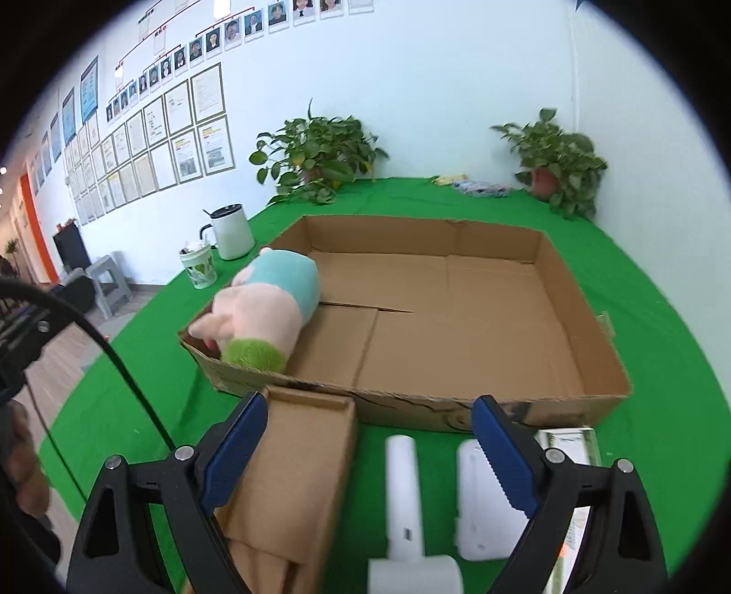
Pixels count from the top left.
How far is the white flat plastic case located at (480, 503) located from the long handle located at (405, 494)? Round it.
About 2 inches.
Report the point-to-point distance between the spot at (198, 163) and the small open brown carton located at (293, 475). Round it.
My estimate is 64 inches.
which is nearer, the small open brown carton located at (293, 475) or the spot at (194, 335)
The small open brown carton located at (293, 475) is nearer.
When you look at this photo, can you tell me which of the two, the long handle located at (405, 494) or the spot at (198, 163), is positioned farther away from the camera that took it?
It would be the spot at (198, 163).
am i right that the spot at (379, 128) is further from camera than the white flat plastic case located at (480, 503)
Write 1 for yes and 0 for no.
1
